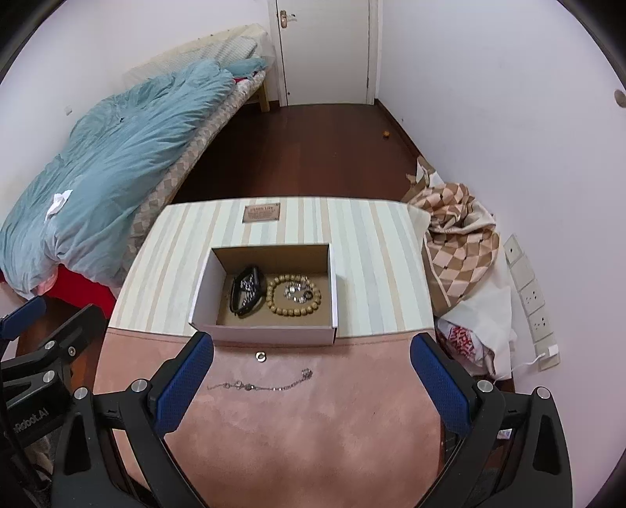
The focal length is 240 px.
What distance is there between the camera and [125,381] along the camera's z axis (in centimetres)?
27.4

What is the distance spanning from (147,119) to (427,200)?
1040 mm

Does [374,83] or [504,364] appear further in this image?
[374,83]

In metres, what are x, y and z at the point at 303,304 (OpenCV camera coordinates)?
(-0.012, 0.056, 0.345)

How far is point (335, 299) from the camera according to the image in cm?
27.3

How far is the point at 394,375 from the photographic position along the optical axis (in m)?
0.282

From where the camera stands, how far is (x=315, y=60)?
5.172 feet

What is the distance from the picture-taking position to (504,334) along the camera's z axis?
0.495m

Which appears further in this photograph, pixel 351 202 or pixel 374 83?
pixel 374 83

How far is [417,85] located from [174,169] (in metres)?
1.384

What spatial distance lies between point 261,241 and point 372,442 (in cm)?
36.2

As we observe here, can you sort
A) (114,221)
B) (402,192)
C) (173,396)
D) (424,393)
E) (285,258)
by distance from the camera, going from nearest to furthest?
1. (173,396)
2. (424,393)
3. (285,258)
4. (114,221)
5. (402,192)

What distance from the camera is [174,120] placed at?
608 mm

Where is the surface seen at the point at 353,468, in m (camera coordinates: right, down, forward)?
(0.051, 0.248, 0.215)

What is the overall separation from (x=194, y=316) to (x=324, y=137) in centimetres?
158.5

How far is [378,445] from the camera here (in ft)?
0.754

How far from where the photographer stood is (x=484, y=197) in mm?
720
